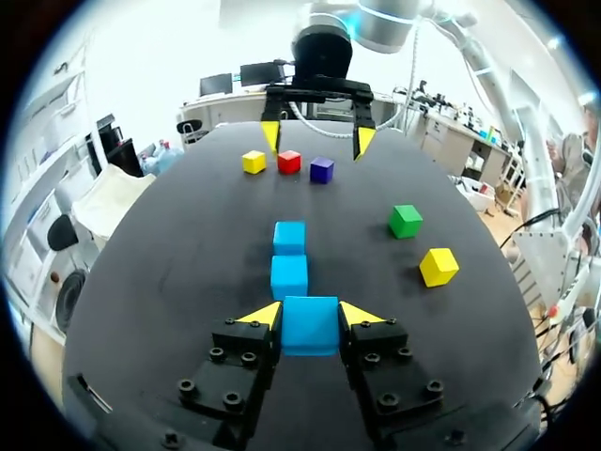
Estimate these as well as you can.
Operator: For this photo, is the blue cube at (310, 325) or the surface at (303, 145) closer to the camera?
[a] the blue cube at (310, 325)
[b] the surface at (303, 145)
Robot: a
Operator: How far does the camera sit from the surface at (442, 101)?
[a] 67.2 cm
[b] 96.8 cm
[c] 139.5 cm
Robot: c
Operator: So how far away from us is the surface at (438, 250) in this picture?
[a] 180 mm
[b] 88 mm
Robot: a
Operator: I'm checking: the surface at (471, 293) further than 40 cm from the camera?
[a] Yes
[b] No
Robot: b
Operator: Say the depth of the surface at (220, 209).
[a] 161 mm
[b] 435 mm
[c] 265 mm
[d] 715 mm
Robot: c
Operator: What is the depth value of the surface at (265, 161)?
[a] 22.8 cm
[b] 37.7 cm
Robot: b
